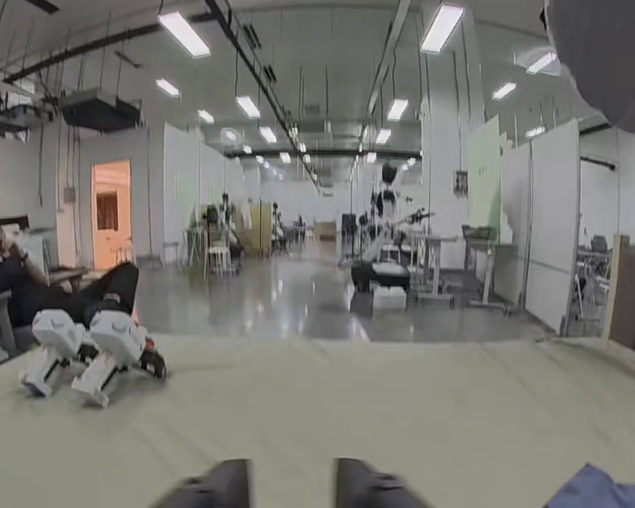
<question>which one is more distant the spot at (532,172) or the spot at (449,436)</question>
<answer>the spot at (532,172)</answer>
<question>So is the spot at (472,330) further from the camera than 1.2 metres, would you say?</question>
<answer>yes</answer>
<question>What's the 3D distance the spot at (294,462) to the spot at (532,172) (metres)?</question>
<answer>3.66 metres</answer>
<question>What distance is the spot at (68,396) from the camera at (metres)?</question>
<answer>0.60 metres</answer>
<question>How far are the spot at (381,295) and the spot at (68,396) from each other (metres)?</question>
<answer>3.16 metres</answer>
